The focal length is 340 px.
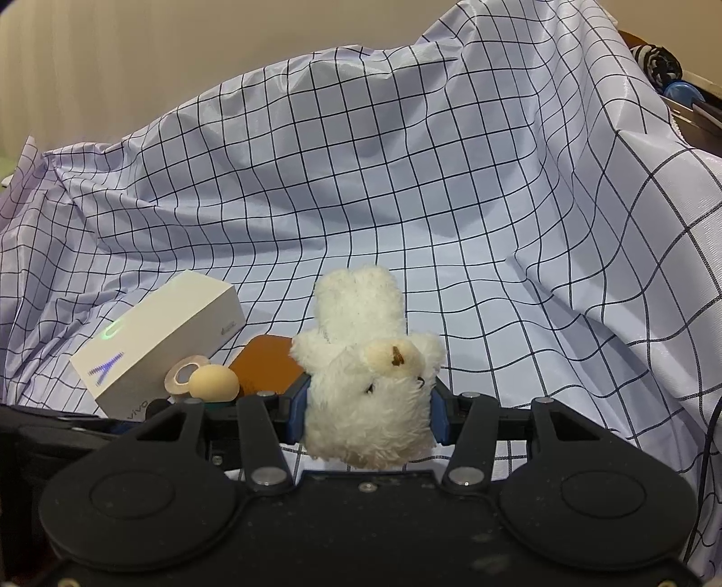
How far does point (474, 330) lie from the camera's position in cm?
28.8

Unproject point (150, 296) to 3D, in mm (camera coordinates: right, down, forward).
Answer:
(-239, -3, 312)

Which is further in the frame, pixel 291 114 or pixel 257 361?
pixel 291 114

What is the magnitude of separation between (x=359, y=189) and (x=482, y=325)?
0.237m

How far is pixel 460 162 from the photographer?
0.371m

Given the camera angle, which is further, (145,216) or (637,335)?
(145,216)

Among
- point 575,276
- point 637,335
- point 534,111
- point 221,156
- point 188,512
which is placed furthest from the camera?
point 221,156

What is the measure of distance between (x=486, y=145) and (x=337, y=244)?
0.233 meters

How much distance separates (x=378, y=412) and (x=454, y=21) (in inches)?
18.44

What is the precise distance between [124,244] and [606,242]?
2.039 ft

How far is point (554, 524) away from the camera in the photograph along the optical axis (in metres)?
0.040

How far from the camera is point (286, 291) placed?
0.389 m

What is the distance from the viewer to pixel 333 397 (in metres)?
0.112

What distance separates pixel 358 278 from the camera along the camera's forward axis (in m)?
0.167

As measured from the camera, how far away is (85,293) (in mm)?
389

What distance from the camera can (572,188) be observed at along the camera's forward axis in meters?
0.253

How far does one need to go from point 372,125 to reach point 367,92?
44mm

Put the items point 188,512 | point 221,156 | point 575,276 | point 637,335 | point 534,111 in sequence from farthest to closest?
point 221,156
point 534,111
point 575,276
point 637,335
point 188,512

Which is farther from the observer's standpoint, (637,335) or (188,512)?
(637,335)

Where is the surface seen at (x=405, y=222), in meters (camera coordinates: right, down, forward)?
(0.046, -0.099, 0.426)

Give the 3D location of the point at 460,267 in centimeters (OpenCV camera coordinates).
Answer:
(10.4, -3.7, 37.5)

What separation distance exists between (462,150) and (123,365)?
0.420 metres

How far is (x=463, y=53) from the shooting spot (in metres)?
0.320
